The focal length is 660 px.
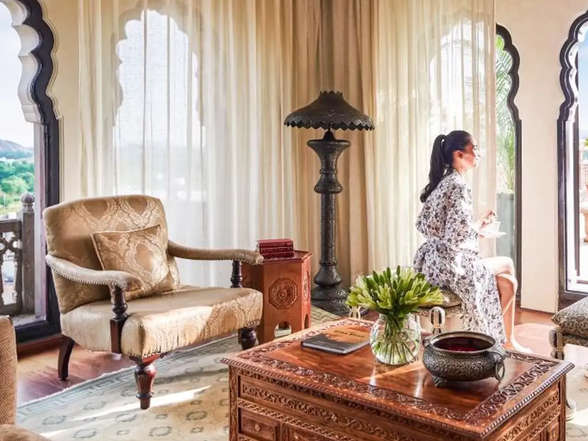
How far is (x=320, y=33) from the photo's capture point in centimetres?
548

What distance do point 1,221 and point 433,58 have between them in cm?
313

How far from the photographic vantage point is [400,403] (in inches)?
81.8

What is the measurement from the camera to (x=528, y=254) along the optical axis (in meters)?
4.90

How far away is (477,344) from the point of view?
2.22 m

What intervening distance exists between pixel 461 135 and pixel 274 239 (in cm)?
179

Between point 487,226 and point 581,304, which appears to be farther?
point 487,226

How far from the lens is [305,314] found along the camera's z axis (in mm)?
4170

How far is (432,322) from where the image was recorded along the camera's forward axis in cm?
277

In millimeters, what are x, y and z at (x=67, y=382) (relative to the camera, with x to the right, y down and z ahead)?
(-1135, 839, 3855)

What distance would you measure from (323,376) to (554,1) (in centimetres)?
361

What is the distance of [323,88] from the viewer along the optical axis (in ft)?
18.2

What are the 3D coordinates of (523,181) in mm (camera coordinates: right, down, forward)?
(1780, -295, 4880)

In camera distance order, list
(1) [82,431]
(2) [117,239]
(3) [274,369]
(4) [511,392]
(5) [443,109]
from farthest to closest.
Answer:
(5) [443,109] → (2) [117,239] → (1) [82,431] → (3) [274,369] → (4) [511,392]

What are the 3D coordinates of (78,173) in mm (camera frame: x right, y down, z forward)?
(-1254, -299, 4354)

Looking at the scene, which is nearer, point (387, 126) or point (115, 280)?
point (115, 280)

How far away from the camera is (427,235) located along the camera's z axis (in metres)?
3.51

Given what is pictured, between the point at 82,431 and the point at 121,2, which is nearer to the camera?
the point at 82,431

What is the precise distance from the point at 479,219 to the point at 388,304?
255 cm

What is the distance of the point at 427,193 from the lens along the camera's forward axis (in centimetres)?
352

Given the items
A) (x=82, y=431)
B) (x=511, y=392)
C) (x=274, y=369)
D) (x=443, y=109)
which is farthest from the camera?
(x=443, y=109)

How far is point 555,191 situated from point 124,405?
3188mm

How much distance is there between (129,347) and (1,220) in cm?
202
